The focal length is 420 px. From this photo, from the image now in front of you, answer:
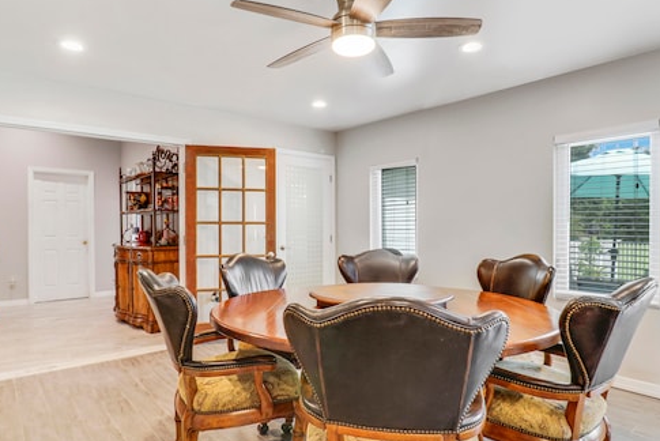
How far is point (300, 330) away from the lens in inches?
45.5

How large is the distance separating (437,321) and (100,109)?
3830 millimetres

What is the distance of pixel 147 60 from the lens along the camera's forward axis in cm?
317

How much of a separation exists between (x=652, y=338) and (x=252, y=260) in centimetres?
296

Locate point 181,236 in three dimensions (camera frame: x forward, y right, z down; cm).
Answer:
(438, -157, 17)

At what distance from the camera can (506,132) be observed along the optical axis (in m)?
3.93

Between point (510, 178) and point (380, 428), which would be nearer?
point (380, 428)

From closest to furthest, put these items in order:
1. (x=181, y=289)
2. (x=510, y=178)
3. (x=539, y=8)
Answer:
1. (x=181, y=289)
2. (x=539, y=8)
3. (x=510, y=178)

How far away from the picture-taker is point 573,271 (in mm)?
3543

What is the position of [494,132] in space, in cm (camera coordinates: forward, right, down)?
(401, 152, -80)

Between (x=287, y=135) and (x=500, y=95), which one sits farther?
(x=287, y=135)

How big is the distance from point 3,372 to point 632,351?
491 centimetres

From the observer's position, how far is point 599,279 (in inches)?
133

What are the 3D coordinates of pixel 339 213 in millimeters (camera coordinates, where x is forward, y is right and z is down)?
(5525, 120, -88)

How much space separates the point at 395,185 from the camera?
4967 millimetres

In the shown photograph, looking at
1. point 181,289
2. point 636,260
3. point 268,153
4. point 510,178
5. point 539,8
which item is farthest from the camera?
point 268,153

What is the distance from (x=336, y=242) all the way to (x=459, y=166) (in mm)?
1933

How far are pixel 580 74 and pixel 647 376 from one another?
235cm

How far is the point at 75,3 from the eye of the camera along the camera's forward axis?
239cm

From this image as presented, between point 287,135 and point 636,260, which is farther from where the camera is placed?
point 287,135

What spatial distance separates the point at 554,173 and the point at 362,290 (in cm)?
213

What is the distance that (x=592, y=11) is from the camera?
8.38 feet

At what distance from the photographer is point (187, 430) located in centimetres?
169
